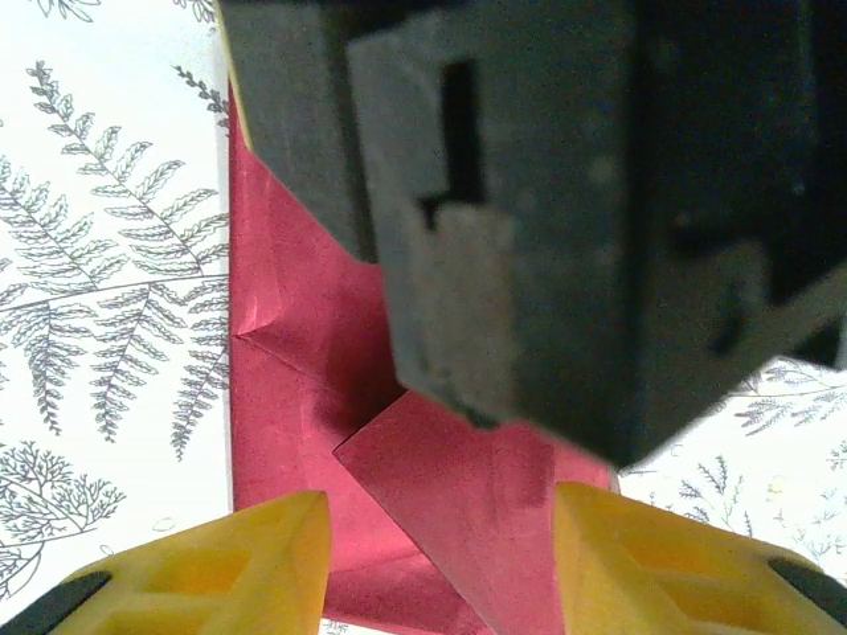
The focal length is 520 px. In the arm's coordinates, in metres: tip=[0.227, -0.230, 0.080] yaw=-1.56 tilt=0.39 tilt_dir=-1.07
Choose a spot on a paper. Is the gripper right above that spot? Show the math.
Paper: at (115, 429)
Going straight down, the gripper lands at: (361, 380)
Error right in the image: about -0.066 m
Error up in the image: about -0.006 m
Image right, in the arm's axes = (cos(yaw), sin(yaw)) = (cos(-1.56), sin(-1.56)) = (0.011, -1.000)
Image up, in the arm's axes = (-sin(yaw), cos(yaw)) = (1.000, 0.011)
Move = error right * image right + error up * image up = -0.066 * (0.011, -1.000) + (-0.006) * (1.000, 0.011) = (-0.007, 0.066) m
Target = tip + move = (0.227, -0.230) + (-0.007, 0.066) = (0.220, -0.164) m
Length of the move = sqrt((-0.007)^2 + 0.066^2) = 0.066 m
Lined up (within 0.02 m)? 0.066 >= 0.02, so no
